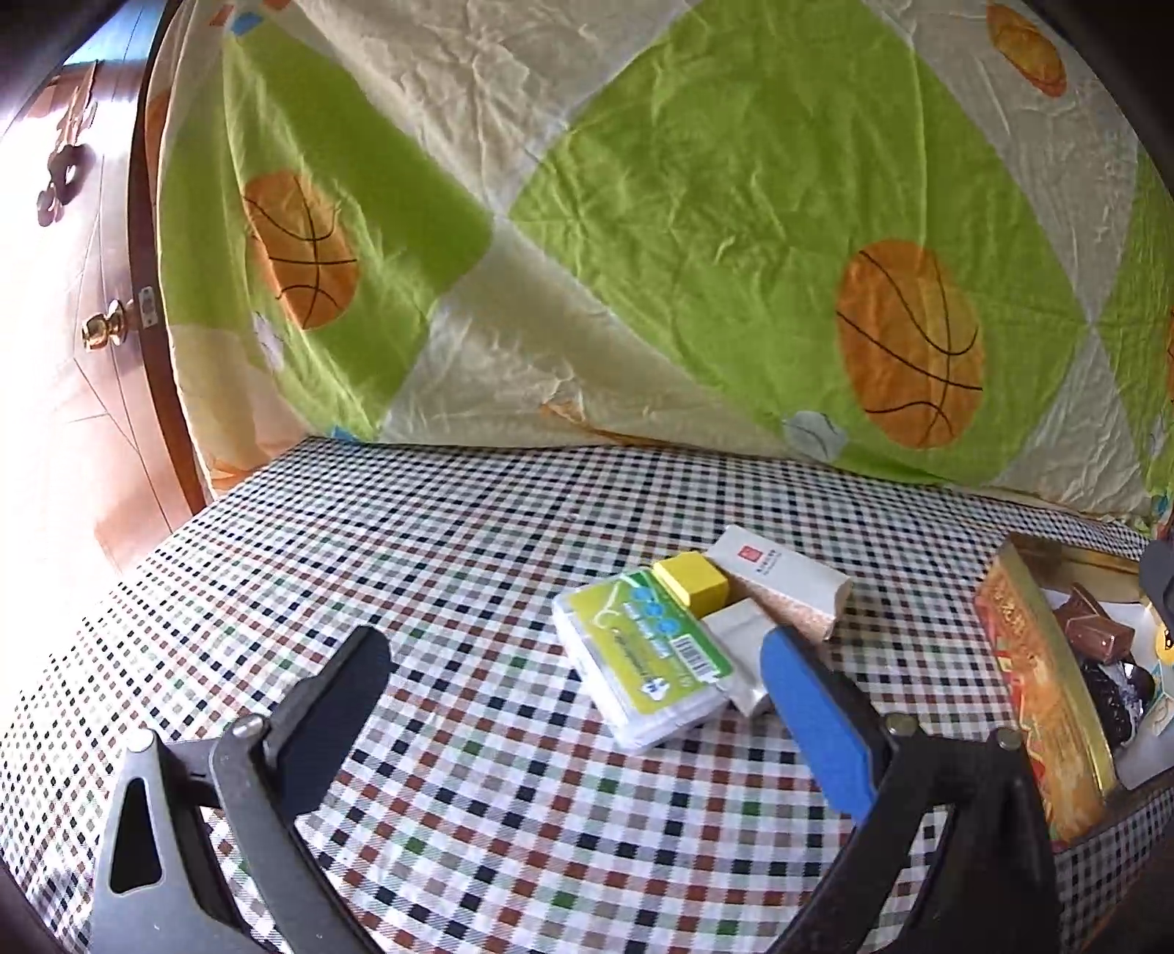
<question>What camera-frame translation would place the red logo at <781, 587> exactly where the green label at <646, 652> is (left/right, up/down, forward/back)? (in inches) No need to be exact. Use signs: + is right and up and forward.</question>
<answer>(-3, -1, -1)</answer>
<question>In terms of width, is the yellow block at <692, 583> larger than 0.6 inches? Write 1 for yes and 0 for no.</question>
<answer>1</answer>
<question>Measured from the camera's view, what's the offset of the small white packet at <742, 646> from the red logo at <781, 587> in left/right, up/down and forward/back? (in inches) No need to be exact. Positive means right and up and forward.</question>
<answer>(-1, -1, -1)</answer>
